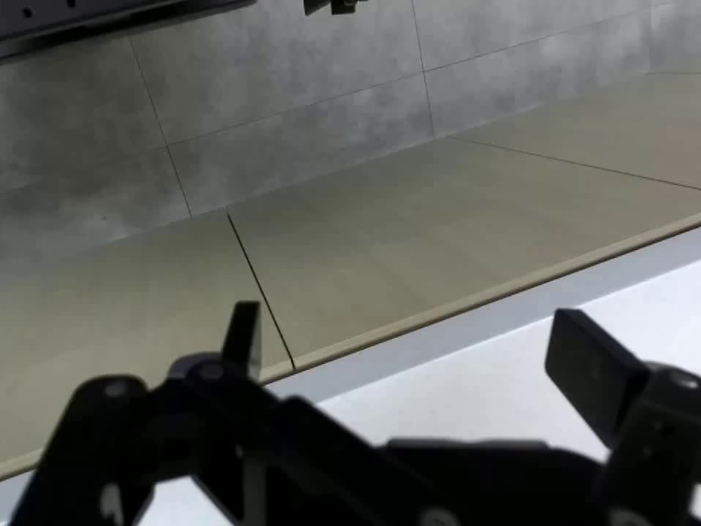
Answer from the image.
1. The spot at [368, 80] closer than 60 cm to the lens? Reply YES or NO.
NO
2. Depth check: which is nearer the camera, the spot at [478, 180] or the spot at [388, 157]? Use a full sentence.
Looking at the spot at [478, 180] and the spot at [388, 157], the camera sits closer to the spot at [478, 180].
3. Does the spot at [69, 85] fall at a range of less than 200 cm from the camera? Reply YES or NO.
YES
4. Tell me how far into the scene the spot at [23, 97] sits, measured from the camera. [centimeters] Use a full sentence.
Looking through the camera, the spot at [23, 97] is about 94.6 cm away.
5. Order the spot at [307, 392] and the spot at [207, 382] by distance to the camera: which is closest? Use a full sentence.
Of the spot at [307, 392] and the spot at [207, 382], the camera is closer to the spot at [207, 382].
